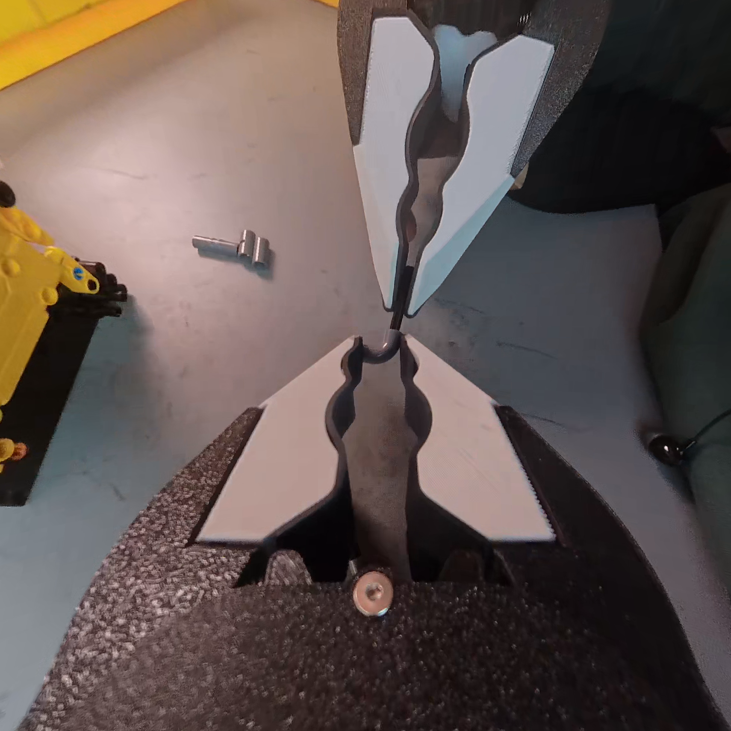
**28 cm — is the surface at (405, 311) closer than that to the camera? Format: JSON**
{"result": true}

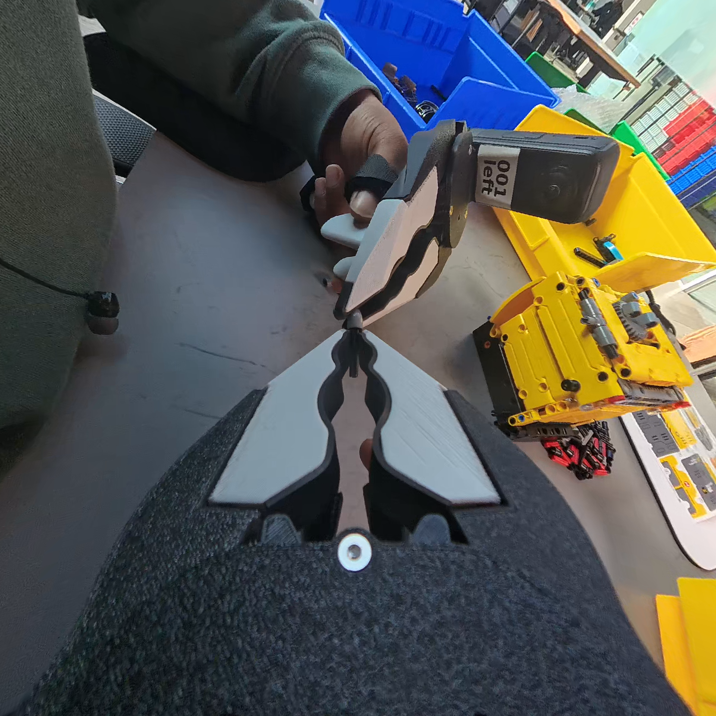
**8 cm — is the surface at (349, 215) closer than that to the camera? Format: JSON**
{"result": false}

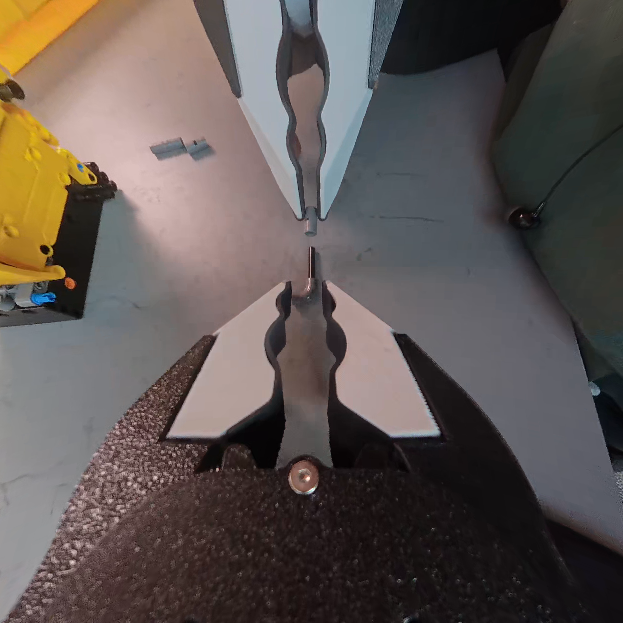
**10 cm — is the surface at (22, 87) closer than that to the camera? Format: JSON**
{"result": false}

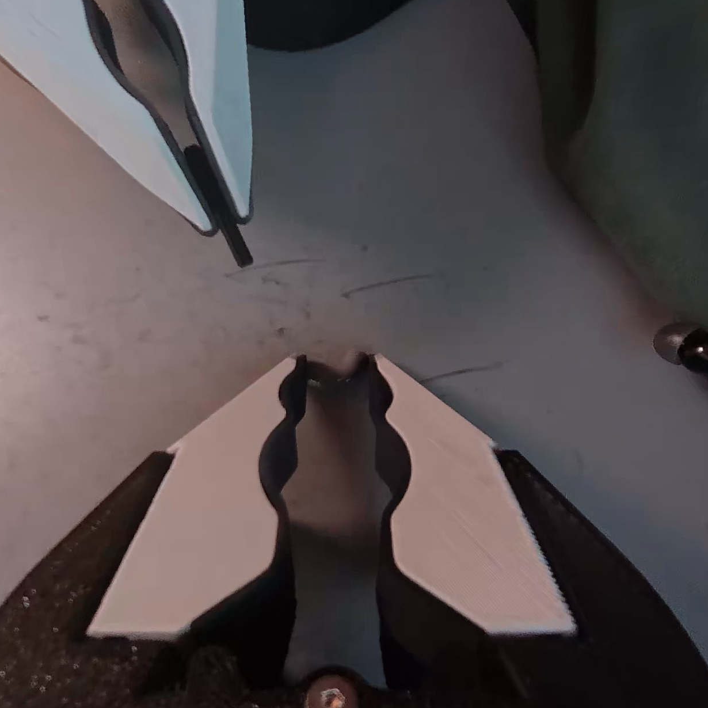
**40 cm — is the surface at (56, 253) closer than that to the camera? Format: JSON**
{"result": true}

